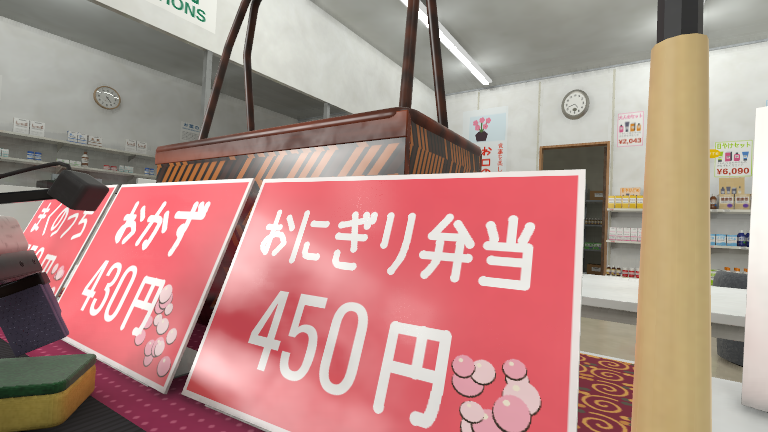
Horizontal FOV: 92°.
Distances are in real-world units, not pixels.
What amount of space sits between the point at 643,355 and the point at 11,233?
16.70 inches

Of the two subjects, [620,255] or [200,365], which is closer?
[200,365]

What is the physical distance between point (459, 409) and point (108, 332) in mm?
392

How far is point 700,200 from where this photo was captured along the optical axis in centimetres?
7.6

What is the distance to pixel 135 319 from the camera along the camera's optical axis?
0.392 meters

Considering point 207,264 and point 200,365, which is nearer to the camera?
point 200,365

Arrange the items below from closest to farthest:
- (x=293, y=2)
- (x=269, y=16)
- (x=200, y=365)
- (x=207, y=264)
1. (x=200, y=365)
2. (x=207, y=264)
3. (x=269, y=16)
4. (x=293, y=2)

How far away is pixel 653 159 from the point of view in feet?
0.267

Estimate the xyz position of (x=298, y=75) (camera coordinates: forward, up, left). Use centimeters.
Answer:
(349.1, 131.8, 80.2)

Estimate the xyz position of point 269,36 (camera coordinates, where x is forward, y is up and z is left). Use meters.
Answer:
(3.207, 1.546, 0.986)

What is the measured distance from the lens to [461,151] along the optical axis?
0.484 meters

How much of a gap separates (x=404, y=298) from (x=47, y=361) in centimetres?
29.5

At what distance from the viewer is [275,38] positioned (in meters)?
3.260

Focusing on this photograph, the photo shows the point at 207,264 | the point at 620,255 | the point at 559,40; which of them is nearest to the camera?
the point at 207,264

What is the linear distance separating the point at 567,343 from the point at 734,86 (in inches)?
217.48

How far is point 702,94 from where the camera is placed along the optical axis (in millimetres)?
77

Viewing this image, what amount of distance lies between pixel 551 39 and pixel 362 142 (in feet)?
14.994

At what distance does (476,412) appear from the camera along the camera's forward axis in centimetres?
22.1

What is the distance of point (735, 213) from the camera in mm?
3948

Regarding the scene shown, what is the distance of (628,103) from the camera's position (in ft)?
15.011

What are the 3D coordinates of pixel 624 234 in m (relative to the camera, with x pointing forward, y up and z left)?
(4.267, -0.212, -2.757)

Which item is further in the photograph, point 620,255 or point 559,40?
point 620,255

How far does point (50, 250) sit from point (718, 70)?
575.8 centimetres
